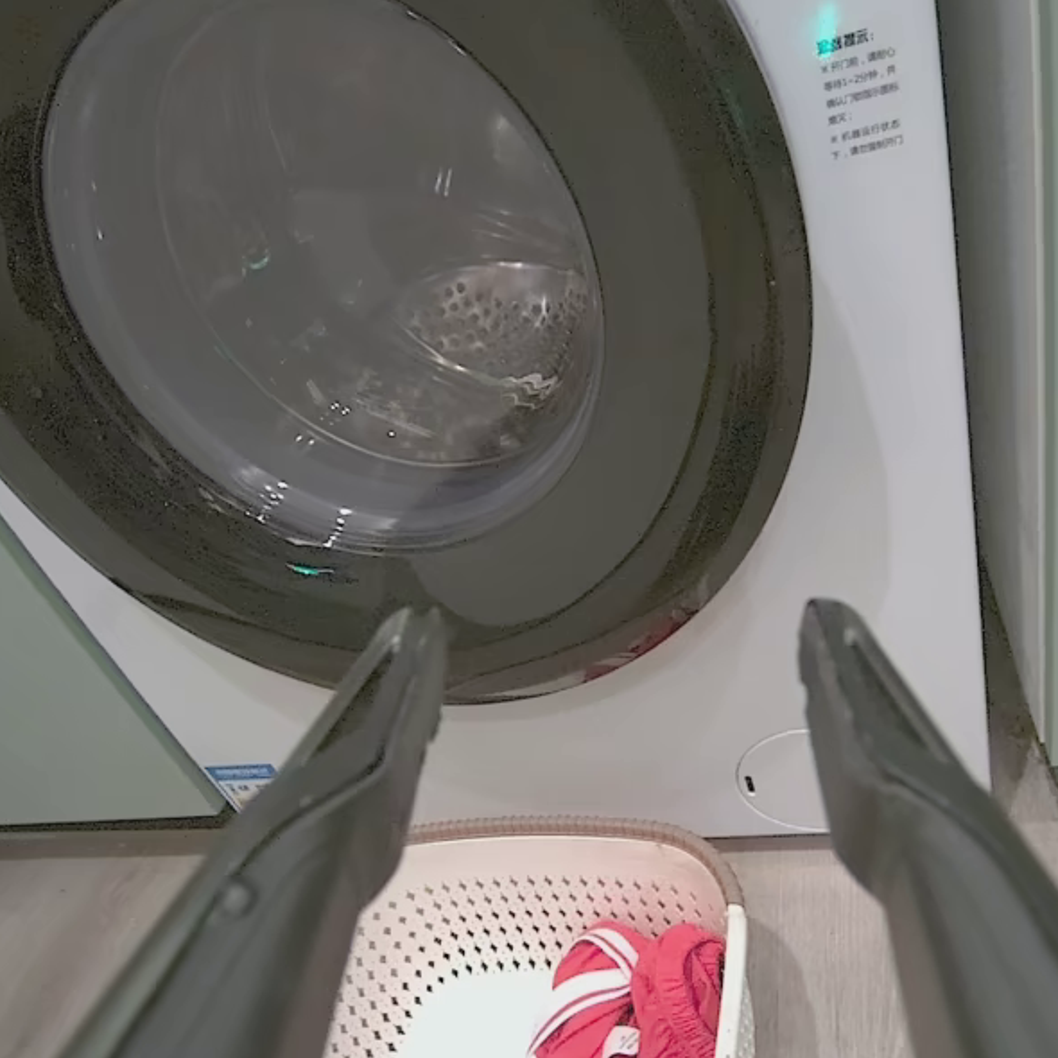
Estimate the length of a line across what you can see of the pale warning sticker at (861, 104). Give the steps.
Actual span ~ 4.8 cm
Edge pixels: (855, 30), (866, 155)
Span in the image = sqrt((866 - 855)**2 + (155 - 30)**2) = 125 px
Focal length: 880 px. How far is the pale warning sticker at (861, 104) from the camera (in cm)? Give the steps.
Distance from the camera = focal length * actual span / span in the image = 880 * 4.8 / 125 = 33.8 cm
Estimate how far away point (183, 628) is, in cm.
56.7
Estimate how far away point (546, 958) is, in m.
0.616
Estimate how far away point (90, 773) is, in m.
0.746
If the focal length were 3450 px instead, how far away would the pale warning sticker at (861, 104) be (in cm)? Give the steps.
Distance from the camera = focal length * actual span / span in the image = 3450 * 4.8 / 125 = 132.5 cm
